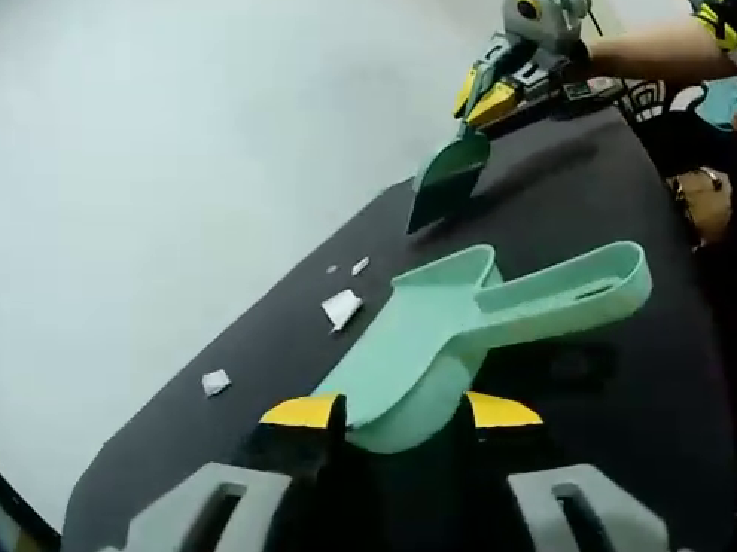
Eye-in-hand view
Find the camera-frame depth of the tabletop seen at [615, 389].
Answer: 8.3 centimetres.
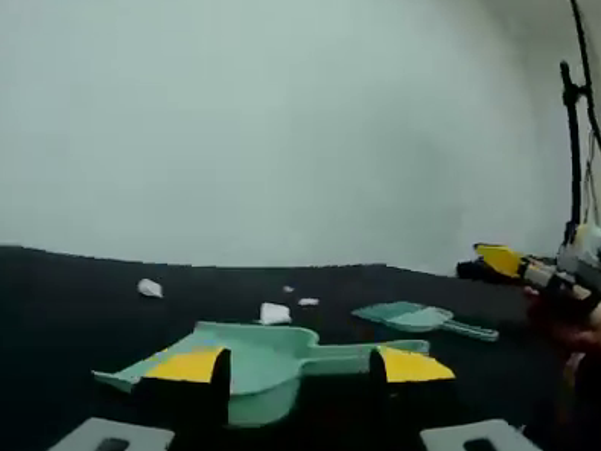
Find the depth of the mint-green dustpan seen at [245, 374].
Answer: 22.3 centimetres.
